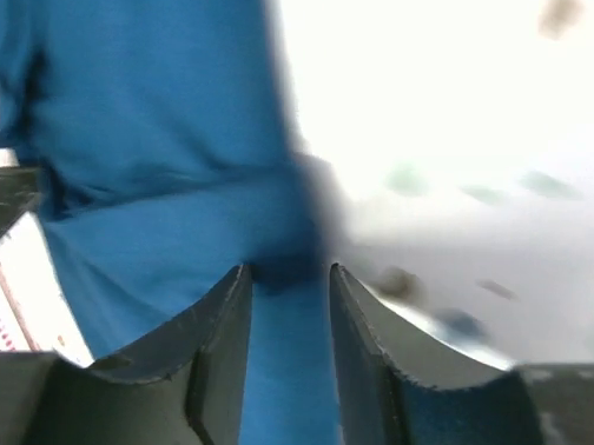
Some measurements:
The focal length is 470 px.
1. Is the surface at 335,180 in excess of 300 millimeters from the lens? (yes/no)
no
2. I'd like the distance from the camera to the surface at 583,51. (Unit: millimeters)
86
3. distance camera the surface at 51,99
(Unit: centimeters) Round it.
20
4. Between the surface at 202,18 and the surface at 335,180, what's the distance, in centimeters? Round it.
6
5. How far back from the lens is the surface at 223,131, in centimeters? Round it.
15
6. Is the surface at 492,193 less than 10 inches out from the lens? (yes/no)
yes
